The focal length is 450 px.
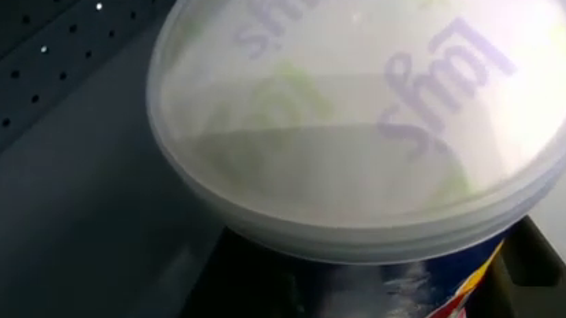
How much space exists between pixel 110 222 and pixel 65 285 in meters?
0.04

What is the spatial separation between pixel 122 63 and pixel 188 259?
0.581 feet

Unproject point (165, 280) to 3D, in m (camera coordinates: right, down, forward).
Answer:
(-0.067, 0.070, 0.268)

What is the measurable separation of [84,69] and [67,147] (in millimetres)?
66

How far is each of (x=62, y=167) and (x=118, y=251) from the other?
0.08 meters

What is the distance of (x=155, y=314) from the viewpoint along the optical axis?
25.8 centimetres

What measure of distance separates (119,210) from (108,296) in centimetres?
5.4

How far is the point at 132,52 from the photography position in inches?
14.74

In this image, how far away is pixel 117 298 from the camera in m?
0.26

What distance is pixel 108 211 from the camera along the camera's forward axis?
0.961 ft

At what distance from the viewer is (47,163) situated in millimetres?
317

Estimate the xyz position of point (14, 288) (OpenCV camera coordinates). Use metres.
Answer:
(-0.151, 0.074, 0.271)

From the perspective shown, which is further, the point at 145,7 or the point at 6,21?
the point at 145,7

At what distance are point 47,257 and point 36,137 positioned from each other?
0.09m

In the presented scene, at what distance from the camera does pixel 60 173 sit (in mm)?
312

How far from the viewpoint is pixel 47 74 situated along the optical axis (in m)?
0.33

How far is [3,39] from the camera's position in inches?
11.82

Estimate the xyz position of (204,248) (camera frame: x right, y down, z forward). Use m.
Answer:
(-0.046, 0.054, 0.277)

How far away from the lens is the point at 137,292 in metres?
0.27
